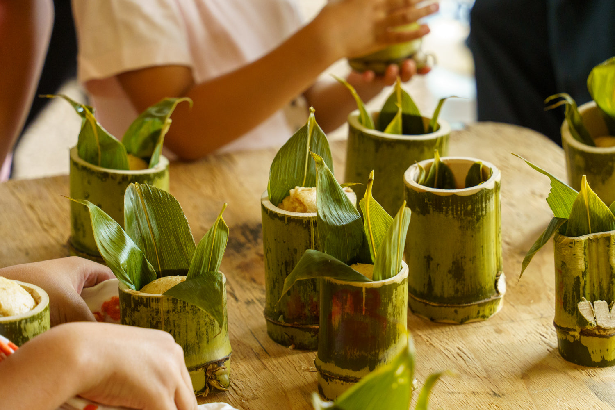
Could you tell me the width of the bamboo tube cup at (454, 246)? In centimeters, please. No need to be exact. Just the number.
7
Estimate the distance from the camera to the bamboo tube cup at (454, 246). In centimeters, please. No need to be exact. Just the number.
73
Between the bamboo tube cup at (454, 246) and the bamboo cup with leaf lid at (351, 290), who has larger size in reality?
bamboo cup with leaf lid
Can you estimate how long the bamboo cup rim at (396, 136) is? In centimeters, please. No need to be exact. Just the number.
9
